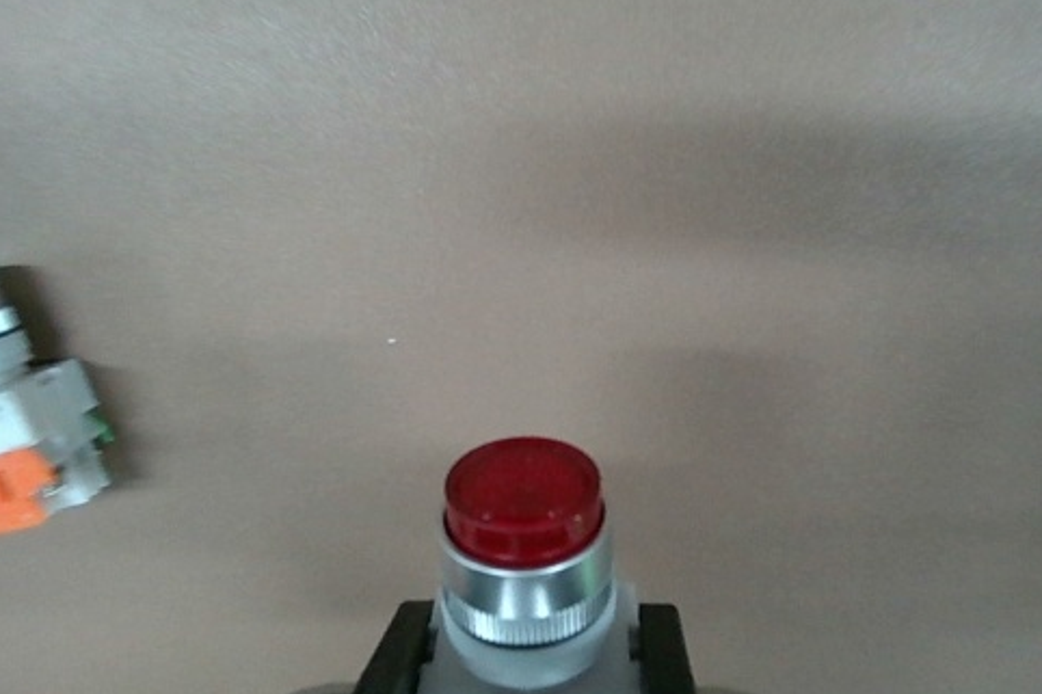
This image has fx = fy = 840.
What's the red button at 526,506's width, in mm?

About 23 mm

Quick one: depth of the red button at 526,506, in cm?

About 12.2 cm

